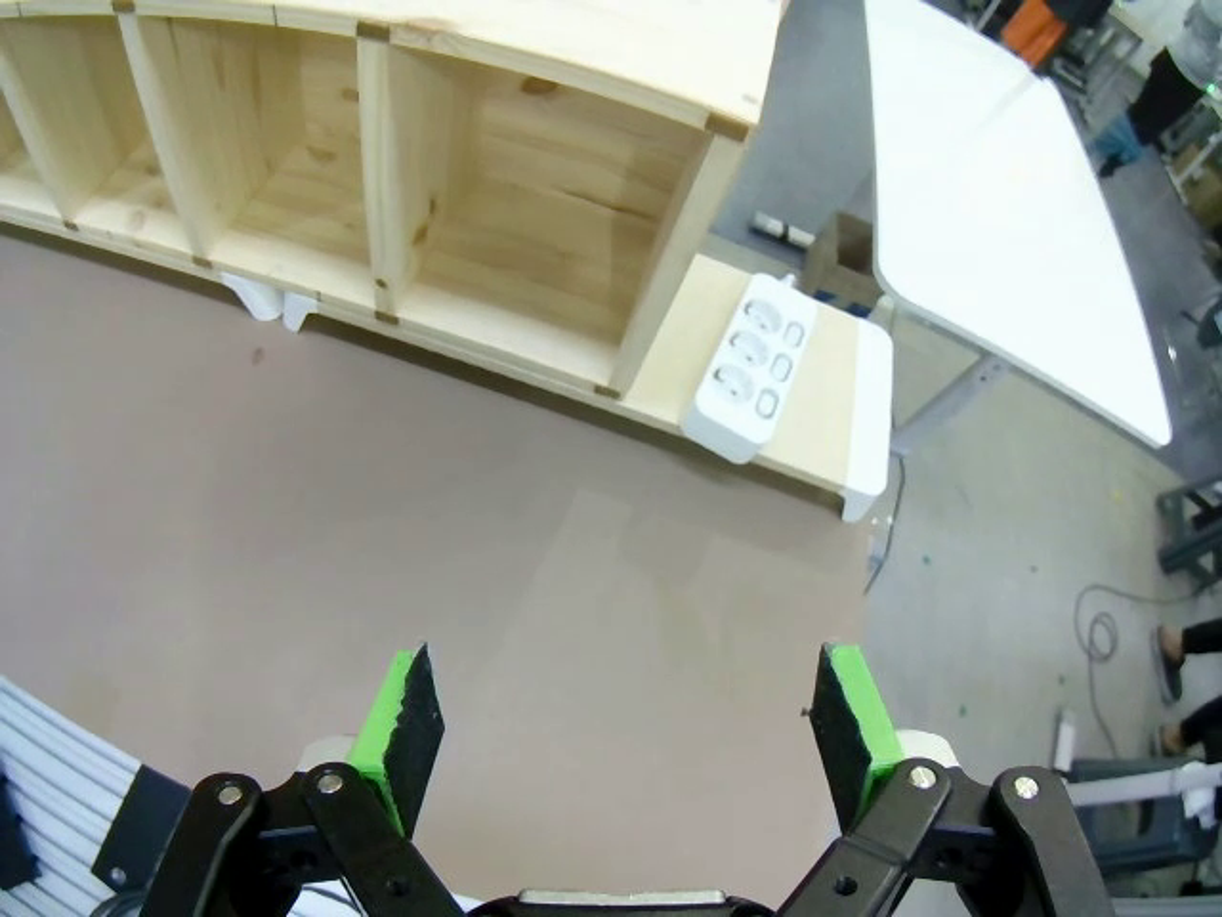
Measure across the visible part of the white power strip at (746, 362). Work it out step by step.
True size ≈ 6.9 cm
Opposite edges: (718, 349), (792, 384)
Size in the image = √((792 − 718)² + (384 − 349)²) = 82 px
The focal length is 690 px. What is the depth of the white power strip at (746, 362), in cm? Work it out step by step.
Distance from the camera = focal length × true size / size in the image = 690 × 6.9 / 82 = 58.1 cm
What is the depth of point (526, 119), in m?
0.539
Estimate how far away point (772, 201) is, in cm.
220.0
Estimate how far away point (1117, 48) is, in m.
3.448
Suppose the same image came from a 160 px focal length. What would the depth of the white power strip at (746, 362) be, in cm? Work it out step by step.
Distance from the camera = focal length × true size / size in the image = 160 × 6.9 / 82 = 13.5 cm
